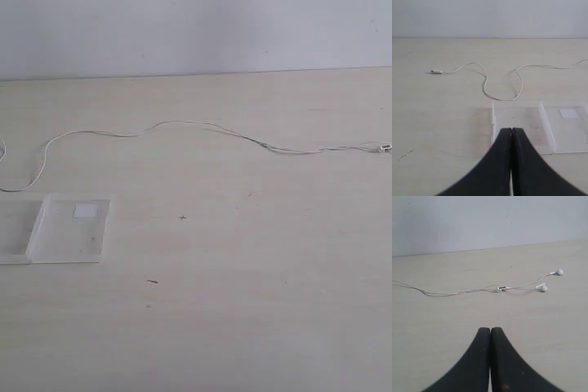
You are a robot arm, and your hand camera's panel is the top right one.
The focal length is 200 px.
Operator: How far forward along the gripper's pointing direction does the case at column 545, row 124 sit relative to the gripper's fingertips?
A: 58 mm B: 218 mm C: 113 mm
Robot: B
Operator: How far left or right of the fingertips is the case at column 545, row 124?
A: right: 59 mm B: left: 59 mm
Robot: A
